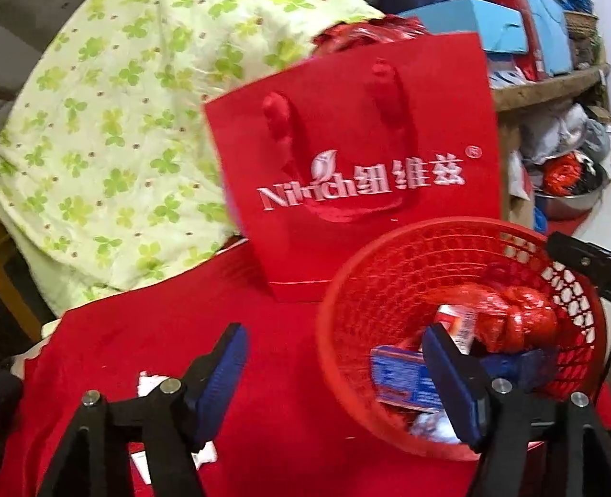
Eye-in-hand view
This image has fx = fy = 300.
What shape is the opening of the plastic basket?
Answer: Round
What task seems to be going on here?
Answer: The grippers seem to be sorting or packing small items on the table, perhaps into or out of the basket.
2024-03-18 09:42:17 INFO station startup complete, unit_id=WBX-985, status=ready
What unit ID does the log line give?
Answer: The log line gives the unit ID as WBX-985.
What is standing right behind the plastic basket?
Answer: A red paper bag
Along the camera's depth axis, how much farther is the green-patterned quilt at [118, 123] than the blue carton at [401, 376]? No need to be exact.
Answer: 56 centimeters
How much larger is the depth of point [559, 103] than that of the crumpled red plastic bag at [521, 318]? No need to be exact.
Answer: 47 centimeters
